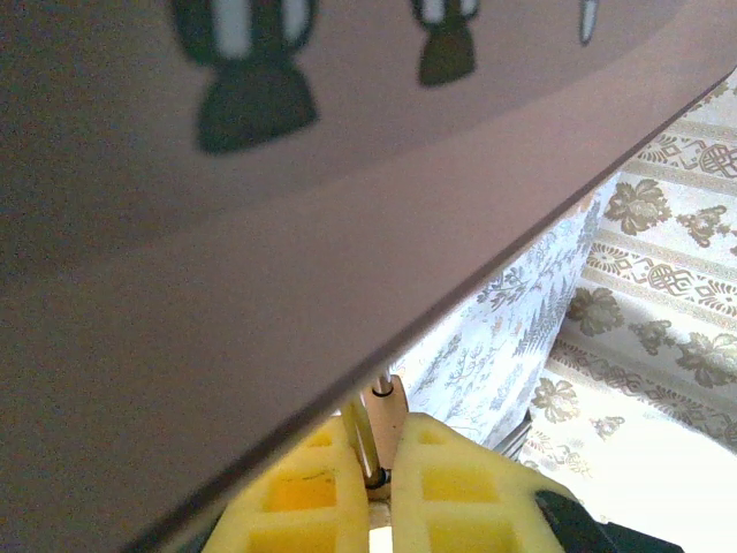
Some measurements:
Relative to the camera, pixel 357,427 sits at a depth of 8.7 centimeters.
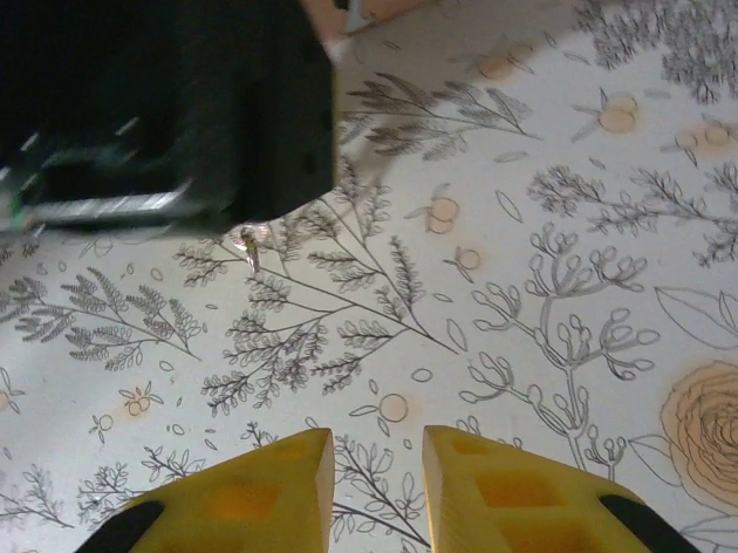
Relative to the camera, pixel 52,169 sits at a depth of 6.6 centimeters.
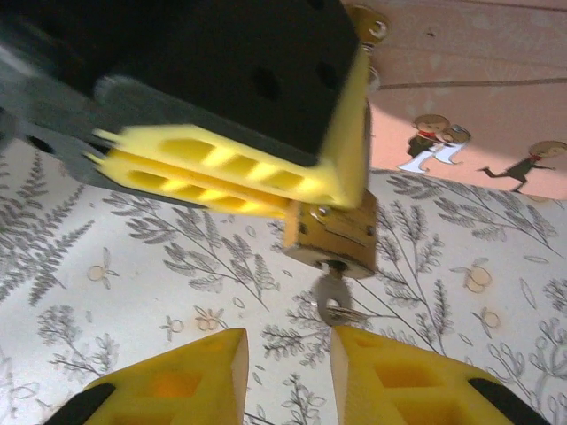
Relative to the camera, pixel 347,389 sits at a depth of 7.2 centimeters.
